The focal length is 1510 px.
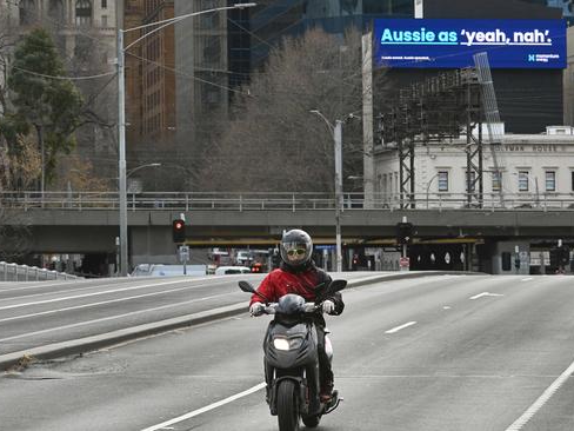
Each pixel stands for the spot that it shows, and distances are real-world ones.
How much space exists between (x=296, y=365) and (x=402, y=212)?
65849 millimetres

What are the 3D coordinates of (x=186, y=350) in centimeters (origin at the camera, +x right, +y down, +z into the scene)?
(-137, 183, 2047)

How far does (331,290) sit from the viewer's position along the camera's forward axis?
12639 mm

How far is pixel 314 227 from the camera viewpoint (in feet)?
258

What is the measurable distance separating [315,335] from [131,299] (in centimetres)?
1843

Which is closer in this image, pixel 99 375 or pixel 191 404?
pixel 191 404

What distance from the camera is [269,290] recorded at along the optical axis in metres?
12.9

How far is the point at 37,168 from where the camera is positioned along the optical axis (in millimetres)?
79490

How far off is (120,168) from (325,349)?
4593 cm

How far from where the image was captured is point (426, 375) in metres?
17.2

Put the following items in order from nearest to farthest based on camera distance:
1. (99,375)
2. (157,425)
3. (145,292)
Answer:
(157,425) < (99,375) < (145,292)

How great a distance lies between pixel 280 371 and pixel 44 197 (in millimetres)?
66553

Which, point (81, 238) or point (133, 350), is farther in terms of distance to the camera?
point (81, 238)

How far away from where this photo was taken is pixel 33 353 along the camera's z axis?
1887cm

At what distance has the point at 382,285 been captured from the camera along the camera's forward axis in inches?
1412

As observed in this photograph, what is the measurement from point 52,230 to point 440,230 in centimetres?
2034

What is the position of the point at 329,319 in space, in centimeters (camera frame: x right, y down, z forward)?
(71, 171, 2473)

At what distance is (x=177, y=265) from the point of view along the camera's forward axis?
67332 millimetres

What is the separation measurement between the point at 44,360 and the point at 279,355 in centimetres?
762

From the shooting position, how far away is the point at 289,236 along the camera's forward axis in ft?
41.7

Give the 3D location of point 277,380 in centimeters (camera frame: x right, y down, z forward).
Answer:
(-8, 132, 1207)

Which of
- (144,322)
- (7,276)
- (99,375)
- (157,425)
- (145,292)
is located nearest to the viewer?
(157,425)

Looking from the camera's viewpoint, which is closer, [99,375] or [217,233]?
[99,375]
